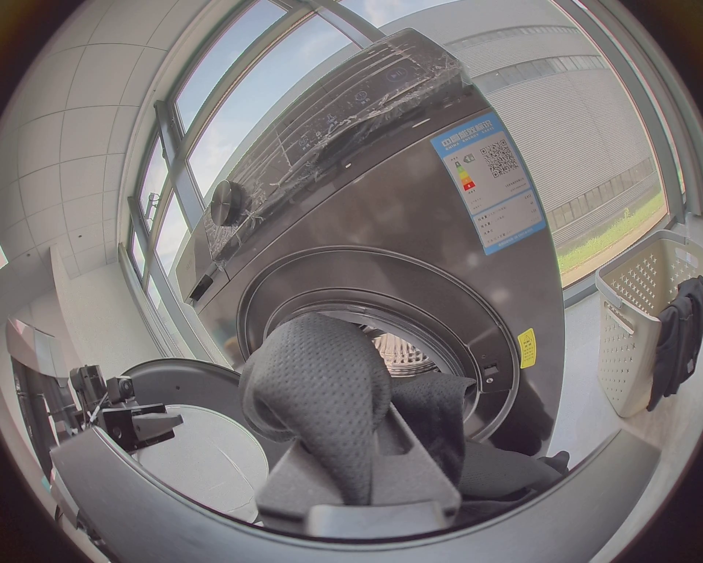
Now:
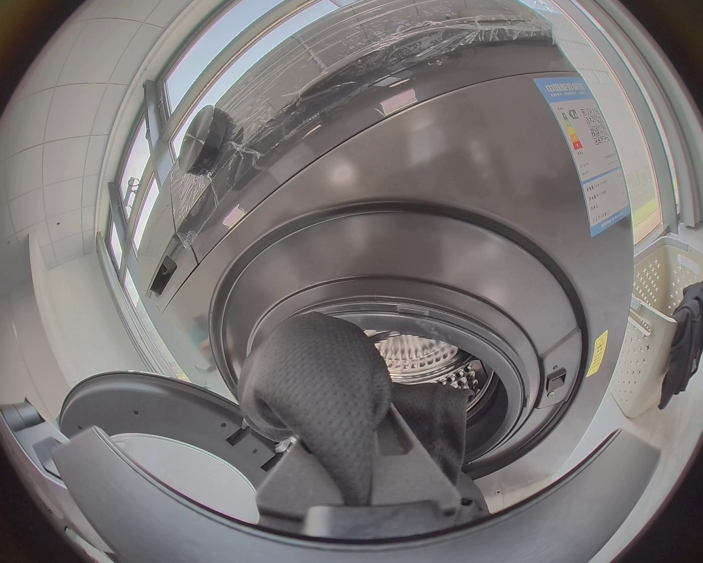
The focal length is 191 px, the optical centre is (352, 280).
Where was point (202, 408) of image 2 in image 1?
[229, 388]
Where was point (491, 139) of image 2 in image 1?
[402, 199]
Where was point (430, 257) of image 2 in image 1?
[370, 277]
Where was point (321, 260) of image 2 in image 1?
[307, 280]
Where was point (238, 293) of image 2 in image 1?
[258, 300]
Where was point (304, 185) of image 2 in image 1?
[293, 236]
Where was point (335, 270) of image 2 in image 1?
[316, 286]
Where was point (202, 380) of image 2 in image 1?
[228, 369]
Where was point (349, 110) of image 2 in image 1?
[312, 190]
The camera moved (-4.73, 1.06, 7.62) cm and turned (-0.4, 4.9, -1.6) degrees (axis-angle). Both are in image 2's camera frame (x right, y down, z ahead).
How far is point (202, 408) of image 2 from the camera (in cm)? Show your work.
In image 1: (229, 388)
Lens distortion: too large to triangulate
Estimated depth ≈ 19.1 cm
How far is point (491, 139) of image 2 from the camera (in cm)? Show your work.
In image 1: (402, 199)
Lens distortion: too large to triangulate
Estimated depth ≈ 7.6 cm
